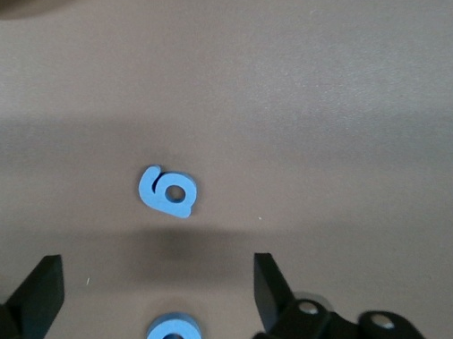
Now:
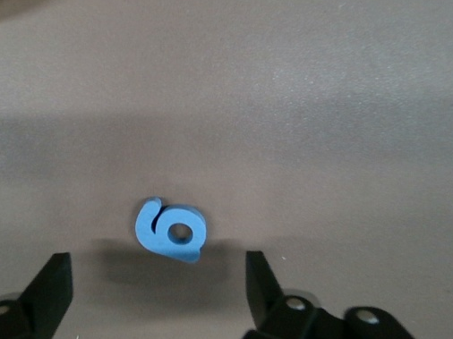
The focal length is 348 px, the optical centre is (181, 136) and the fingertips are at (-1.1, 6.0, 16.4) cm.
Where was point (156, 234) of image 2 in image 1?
[155, 193]
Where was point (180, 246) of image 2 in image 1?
[174, 204]
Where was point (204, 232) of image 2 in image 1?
[195, 193]
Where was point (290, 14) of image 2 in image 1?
[270, 17]
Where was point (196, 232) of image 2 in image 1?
[188, 193]
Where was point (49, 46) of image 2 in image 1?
[73, 39]
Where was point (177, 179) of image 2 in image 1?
[175, 150]
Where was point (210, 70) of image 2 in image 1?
[204, 61]
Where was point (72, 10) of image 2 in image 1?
[93, 9]
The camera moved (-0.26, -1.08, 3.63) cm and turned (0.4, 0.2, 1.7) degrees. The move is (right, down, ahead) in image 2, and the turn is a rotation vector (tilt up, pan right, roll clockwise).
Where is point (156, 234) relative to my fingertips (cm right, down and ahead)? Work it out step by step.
Match in image 1: (155, 193)
Lens distortion: small
Without the rotation = (155, 193) rotated by (-0.4, -0.2, -1.7) degrees = (155, 196)
Parallax in y = 196 - 234 = -38 px
Pixels from centre = 196 - 136 = 60 px
Depth = (focal length × move down - pixels from centre × move ahead) / parallax = (348 × (-1.08) - 60 × 3.63) / (-38) = (-375.84 - 217.8) / (-38) = -593.64 / (-38) = 15.6 cm
Right of the camera = (x - centre x) × depth / focal length = (156 - 181) × 15.6 / 348 = -1.1 cm
Down from the camera = (y - centre y) × depth / focal length = (234 - 136) × 15.6 / 348 = 4.4 cm
Offset = (right, down, depth) - fingertips = (-1.1, 4.4, 15.6) - (-1.1, 6.0, 16.4) = (0.0, -1.6, -0.8) cm
Between the fingers? maybe
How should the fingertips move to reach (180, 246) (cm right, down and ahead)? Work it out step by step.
Match in image 1: (174, 204)
Lens distortion: small
Without the rotation = (174, 204) rotated by (-0.4, -0.2, -1.7) degrees = (175, 207)
Parallax in y = 207 - 246 = -39 px
Pixels from centre = 207 - 136 = 71 px
Depth = (focal length × move down - pixels from centre × move ahead) / parallax = (348 × (-1.08) - 71 × 3.63) / (-39) = (-375.84 - 257.73) / (-39) = -633.57 / (-39) = 16.2 cm
Right of the camera = (x - centre x) × depth / focal length = (180 - 181) × 16.2 / 348 = 0.0 cm
Down from the camera = (y - centre y) × depth / focal length = (246 - 136) × 16.2 / 348 = 5.1 cm
Offset = (right, down, depth) - fingertips = (0.0, 5.1, 16.2) - (-1.1, 6.0, 16.4) = (1.1, -0.9, -0.2) cm
Between the fingers? yes
